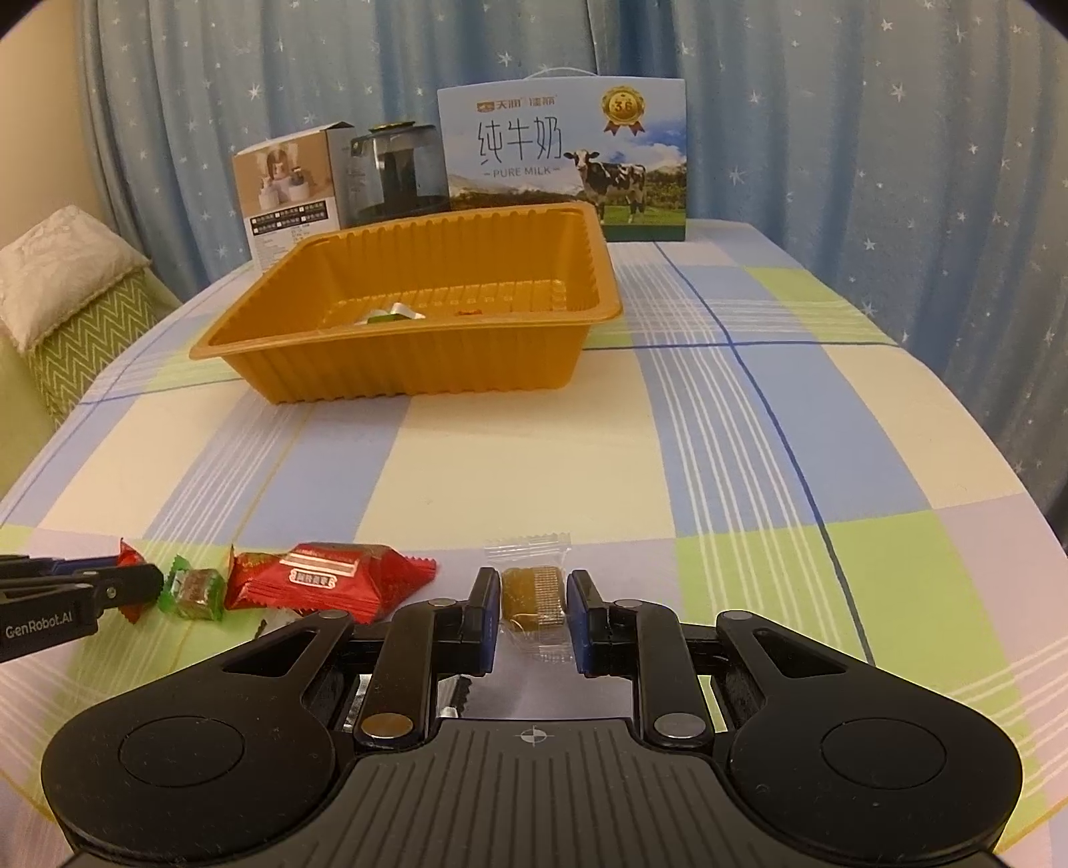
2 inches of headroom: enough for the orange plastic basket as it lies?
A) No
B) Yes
A) No
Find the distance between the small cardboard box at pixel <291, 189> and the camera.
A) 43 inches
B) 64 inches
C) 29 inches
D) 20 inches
D) 20 inches
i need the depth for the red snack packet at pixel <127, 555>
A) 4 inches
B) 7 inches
B) 7 inches
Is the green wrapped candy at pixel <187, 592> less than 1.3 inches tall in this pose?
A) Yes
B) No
A) Yes
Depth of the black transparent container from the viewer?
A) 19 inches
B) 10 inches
A) 19 inches
